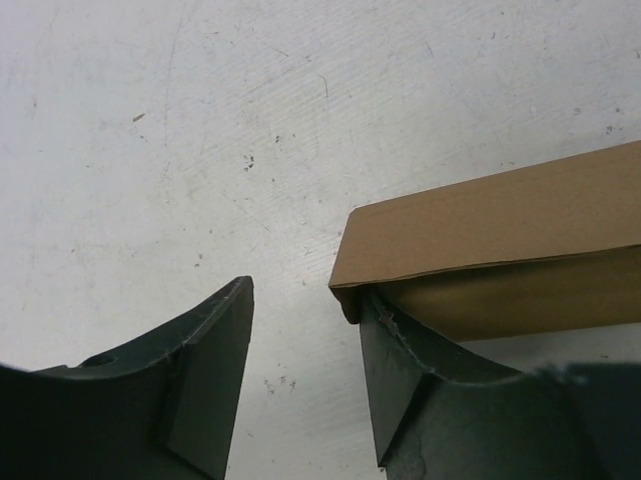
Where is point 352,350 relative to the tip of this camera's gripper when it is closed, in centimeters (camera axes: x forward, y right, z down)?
(9.2, 2.6, 4.8)

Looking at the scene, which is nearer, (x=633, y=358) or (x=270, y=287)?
(x=633, y=358)

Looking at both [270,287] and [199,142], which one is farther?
[199,142]

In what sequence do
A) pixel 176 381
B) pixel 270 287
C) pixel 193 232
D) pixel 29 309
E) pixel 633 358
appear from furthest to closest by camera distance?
pixel 29 309 > pixel 193 232 > pixel 270 287 > pixel 633 358 > pixel 176 381

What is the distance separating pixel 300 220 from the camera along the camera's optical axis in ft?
0.848

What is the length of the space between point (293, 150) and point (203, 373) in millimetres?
197

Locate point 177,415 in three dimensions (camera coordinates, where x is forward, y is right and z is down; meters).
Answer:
(0.074, -0.027, 0.033)

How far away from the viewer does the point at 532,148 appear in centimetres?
21.5

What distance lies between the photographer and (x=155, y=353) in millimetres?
78

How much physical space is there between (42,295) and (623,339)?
415 mm

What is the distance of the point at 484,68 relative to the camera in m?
0.226

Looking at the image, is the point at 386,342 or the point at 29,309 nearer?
the point at 386,342

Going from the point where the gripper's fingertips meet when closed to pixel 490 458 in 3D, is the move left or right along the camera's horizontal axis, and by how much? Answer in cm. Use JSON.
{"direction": "right", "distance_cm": 2.4}

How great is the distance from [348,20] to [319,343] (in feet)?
0.692

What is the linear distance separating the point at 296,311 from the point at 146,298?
4.86 inches

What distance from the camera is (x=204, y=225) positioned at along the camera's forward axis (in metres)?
0.284

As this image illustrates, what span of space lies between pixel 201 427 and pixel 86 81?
35.1 centimetres

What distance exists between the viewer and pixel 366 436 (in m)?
0.235

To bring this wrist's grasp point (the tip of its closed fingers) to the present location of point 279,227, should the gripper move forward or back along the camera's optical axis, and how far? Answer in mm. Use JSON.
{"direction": "forward", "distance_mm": 114}

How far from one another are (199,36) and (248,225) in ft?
0.504

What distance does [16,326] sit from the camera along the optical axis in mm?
344

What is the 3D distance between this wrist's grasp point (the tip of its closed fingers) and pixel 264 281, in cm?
11.9

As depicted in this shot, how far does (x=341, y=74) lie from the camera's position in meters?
0.256

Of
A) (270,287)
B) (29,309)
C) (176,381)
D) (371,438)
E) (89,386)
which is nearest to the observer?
(89,386)

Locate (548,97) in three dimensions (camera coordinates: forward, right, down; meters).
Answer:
(0.214, 0.126, -0.081)

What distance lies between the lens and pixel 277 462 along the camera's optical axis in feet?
0.829

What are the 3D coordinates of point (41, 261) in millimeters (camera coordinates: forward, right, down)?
(338, -241, 15)
